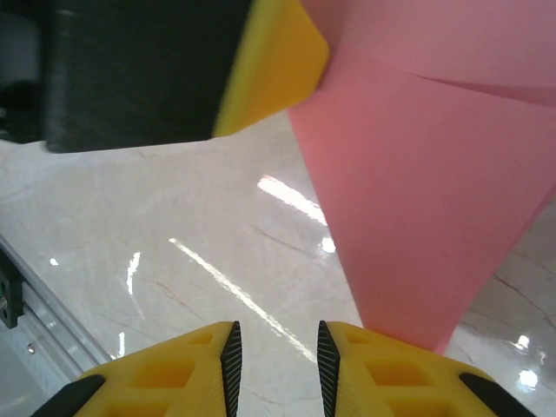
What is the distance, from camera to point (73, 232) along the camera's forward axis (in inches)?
8.47

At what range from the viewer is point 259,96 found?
3.02 inches

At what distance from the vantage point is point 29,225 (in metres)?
0.252

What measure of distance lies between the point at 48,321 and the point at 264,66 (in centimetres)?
30.5

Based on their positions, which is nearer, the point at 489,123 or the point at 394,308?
the point at 489,123

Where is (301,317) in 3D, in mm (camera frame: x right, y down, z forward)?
(11, 41, 130)

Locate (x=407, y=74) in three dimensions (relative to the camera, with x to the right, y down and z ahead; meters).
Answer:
(0.035, -0.035, 0.089)

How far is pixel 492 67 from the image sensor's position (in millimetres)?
79

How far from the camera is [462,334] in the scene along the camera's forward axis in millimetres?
98

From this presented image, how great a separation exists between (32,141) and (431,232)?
0.102m

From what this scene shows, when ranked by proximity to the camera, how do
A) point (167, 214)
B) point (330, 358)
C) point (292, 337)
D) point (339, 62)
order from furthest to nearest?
point (167, 214)
point (292, 337)
point (339, 62)
point (330, 358)

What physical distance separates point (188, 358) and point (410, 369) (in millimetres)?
45

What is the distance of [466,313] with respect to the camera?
0.315 feet

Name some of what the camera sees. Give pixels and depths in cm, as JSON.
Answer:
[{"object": "counter", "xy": [174, 226], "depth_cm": 15.8}]

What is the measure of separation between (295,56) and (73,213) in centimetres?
18.6

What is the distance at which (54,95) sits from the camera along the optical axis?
0.063m

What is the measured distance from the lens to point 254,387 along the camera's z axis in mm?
156

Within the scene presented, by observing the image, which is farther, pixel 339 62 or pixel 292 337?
pixel 292 337
